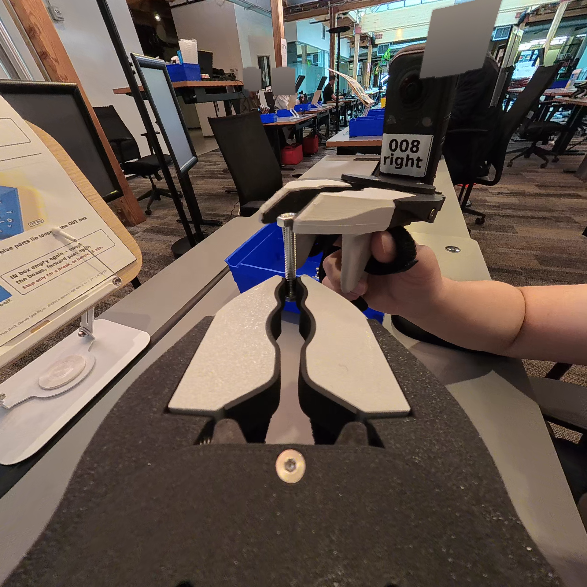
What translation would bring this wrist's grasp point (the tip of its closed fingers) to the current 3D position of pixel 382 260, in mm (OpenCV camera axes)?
(57, -13, 10)

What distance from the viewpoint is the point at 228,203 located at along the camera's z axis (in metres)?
3.21

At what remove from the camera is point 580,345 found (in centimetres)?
27.0

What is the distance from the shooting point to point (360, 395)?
68mm

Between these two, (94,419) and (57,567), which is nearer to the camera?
(57,567)

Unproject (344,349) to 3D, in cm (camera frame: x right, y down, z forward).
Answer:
(1.7, 1.9, 8.2)

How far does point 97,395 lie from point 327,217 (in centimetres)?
44.8

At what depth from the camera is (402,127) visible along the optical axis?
18.7cm

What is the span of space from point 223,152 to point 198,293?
1.02 metres

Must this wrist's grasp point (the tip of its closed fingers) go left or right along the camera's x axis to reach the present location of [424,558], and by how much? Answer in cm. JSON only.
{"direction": "right", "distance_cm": 2.2}

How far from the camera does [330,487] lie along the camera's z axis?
0.05 metres

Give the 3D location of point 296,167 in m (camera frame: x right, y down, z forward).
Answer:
(0.059, -2.310, 4.511)

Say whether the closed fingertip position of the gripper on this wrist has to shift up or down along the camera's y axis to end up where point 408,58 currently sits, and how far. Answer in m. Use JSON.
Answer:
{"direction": "up", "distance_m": 0.146}

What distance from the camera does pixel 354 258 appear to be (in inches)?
5.54

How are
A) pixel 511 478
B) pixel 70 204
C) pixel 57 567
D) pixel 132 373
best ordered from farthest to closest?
pixel 132 373 > pixel 70 204 > pixel 511 478 > pixel 57 567

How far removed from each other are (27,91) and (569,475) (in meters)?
1.31

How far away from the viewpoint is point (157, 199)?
3.44 m

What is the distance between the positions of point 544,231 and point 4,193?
10.044 ft

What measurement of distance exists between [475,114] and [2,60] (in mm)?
4953

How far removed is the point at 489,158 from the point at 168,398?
7.983 ft

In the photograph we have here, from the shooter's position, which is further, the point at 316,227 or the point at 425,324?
the point at 425,324

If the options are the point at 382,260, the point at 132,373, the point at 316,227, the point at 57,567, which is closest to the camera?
the point at 57,567

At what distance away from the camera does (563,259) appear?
176.9 centimetres

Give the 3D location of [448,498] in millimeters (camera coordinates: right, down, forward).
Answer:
(29, 38, 45)

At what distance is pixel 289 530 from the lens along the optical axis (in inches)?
1.63

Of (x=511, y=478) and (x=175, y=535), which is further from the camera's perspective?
(x=511, y=478)

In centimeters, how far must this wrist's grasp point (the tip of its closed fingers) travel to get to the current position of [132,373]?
38.8
